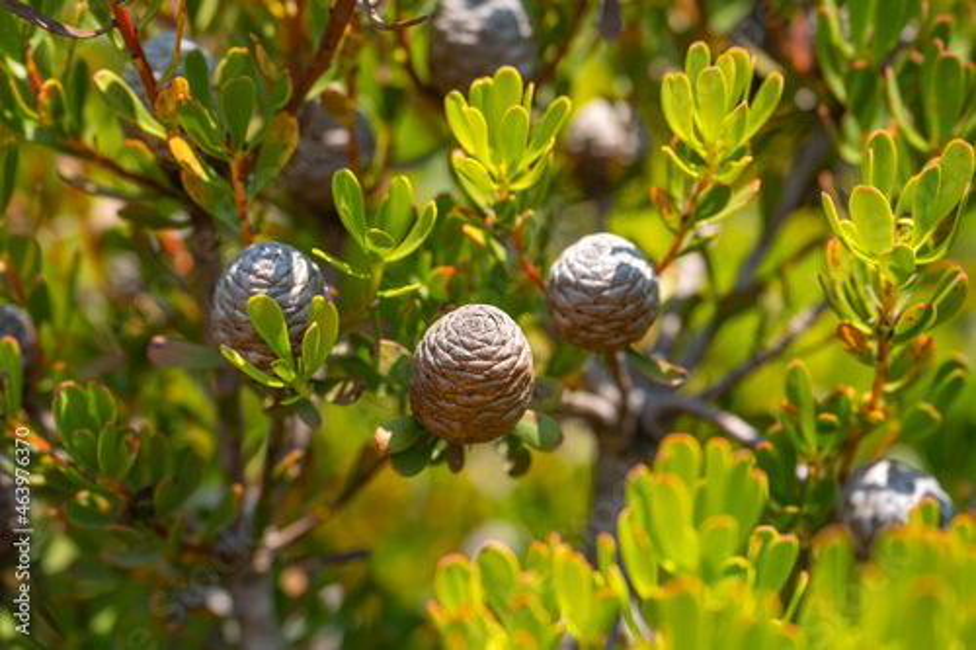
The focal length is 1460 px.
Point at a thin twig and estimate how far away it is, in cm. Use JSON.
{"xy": [766, 354], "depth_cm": 50.9}
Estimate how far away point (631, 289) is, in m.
0.407
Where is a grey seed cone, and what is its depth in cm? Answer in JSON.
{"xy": [471, 375], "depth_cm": 37.5}
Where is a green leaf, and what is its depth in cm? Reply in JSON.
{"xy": [674, 522], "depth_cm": 33.2}
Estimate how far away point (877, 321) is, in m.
0.401
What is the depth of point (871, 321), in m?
0.401
